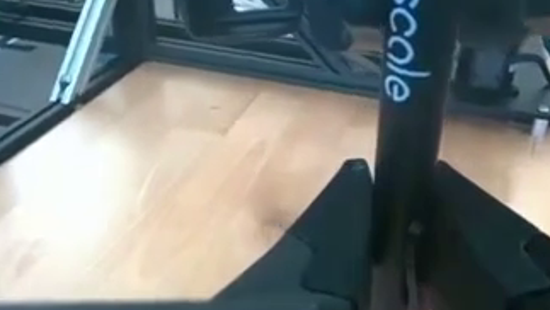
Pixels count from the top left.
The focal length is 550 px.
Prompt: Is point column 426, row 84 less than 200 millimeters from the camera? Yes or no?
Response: yes

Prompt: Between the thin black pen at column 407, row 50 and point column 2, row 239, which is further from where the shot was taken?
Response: point column 2, row 239

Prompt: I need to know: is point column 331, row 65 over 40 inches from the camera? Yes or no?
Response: no

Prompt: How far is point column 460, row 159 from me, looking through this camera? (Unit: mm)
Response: 435 millimeters

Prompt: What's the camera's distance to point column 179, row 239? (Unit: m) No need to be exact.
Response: 0.36 meters

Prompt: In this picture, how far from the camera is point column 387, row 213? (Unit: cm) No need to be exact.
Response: 9 centimeters

